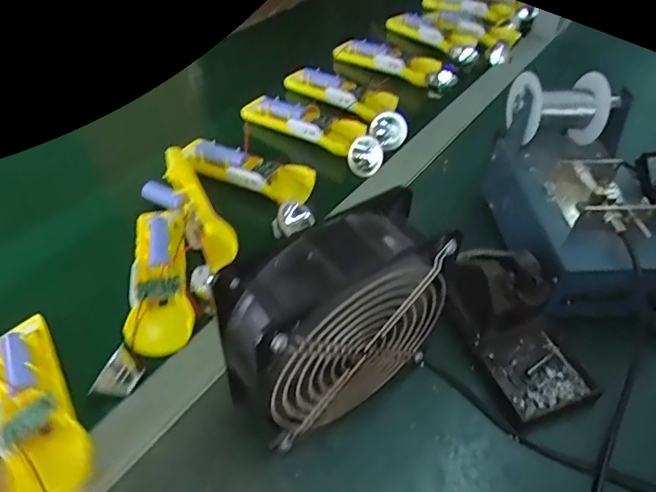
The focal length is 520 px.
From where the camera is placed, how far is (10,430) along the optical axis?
0.31 meters

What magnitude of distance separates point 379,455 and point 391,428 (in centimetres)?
2.2

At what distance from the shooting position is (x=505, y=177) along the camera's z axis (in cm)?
42.9

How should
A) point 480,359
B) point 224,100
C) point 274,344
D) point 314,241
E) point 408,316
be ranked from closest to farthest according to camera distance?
point 274,344, point 314,241, point 408,316, point 480,359, point 224,100

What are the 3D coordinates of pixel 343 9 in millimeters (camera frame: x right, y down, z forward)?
(24, -373, 813)

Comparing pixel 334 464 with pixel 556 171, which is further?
pixel 556 171

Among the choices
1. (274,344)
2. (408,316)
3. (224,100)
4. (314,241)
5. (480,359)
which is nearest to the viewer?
(274,344)

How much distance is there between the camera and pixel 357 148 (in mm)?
529

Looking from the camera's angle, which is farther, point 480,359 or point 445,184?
point 445,184

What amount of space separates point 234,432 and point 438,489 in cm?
14.5

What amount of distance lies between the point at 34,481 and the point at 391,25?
24.18 inches

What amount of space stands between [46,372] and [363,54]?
0.48 metres

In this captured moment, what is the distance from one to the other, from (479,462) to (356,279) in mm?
180

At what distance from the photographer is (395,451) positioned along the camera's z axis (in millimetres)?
362

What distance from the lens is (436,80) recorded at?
58.7 centimetres

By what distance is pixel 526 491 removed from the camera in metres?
0.35

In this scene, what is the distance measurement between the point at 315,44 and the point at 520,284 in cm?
63.9

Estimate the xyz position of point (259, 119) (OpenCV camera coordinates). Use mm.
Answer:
(-77, -141, 576)

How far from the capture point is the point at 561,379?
393mm

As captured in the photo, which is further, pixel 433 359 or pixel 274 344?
pixel 433 359

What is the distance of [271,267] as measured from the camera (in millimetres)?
285

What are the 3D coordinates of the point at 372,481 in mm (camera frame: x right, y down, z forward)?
(30, 158, 346)

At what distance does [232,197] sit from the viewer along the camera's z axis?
52.9cm
